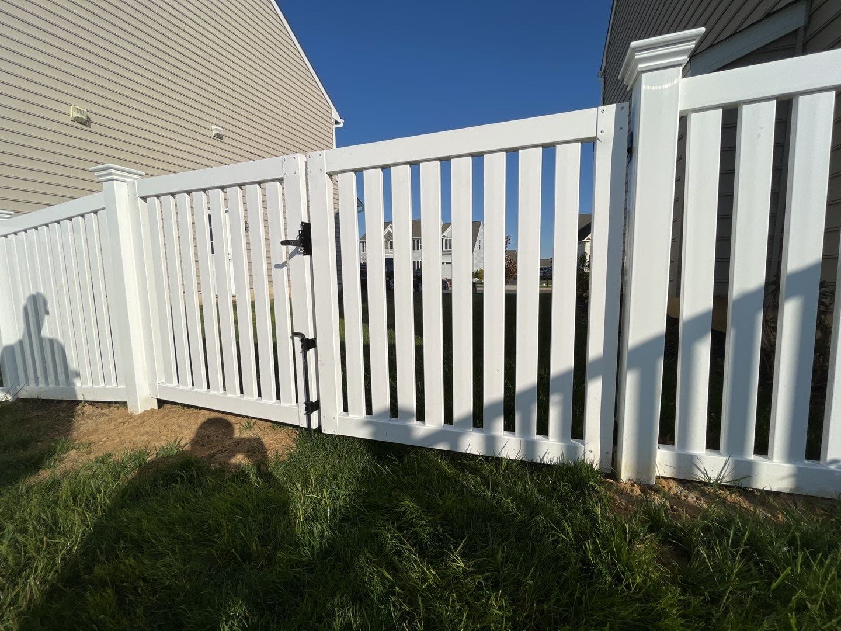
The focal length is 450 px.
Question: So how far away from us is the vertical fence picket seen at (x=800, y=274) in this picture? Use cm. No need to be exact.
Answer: Approximately 115 centimetres.

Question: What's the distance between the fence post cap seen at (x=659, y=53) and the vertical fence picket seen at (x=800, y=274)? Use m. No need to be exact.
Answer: It's about 0.66 metres.

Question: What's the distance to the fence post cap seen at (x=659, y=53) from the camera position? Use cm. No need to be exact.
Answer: Maybe 116 centimetres.

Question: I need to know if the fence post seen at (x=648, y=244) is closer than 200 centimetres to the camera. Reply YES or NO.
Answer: YES

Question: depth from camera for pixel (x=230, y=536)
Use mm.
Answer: It's roughly 1129 millimetres from the lens.

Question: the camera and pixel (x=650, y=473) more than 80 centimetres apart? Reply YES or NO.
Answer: YES

